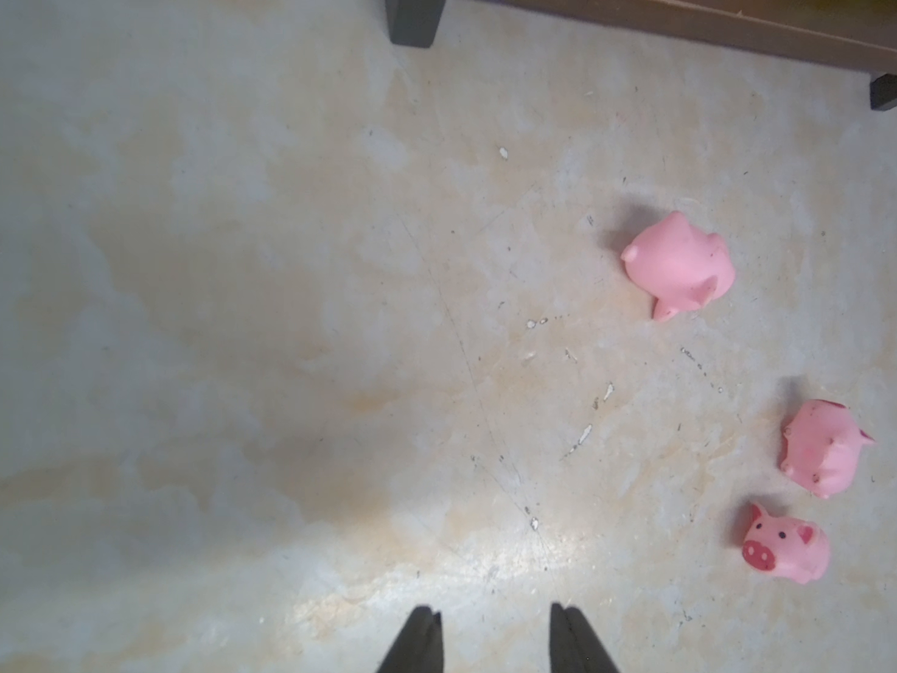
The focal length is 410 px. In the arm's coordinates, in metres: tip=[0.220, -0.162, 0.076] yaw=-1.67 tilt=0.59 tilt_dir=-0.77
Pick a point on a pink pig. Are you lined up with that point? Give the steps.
Pink pig: at (675, 260)
Going straight down, the gripper lands at: (416, 521)
Gap right in the picture ≈ 0.098 m
Gap up in the picture ≈ 0.094 m
Picture right, in the arm's axes = (cos(yaw), sin(yaw)) = (cos(-1.67), sin(-1.67)) = (-0.099, -0.995)
Picture up, in the arm's axes = (-sin(yaw), cos(yaw)) = (0.995, -0.099)
Move = gap right × picture right + gap up × picture up = 0.098 × (-0.099, -0.995) + 0.094 × (0.995, -0.099) = (0.084, -0.107) m
New position = tip + move = (0.220, -0.162) + (0.084, -0.107) = (0.304, -0.269) m
Length of the move = √(0.084² + (-0.107)²) = 0.136 m
Lined up (within 0.02 m)? 0.136 ≥ 0.02, so no
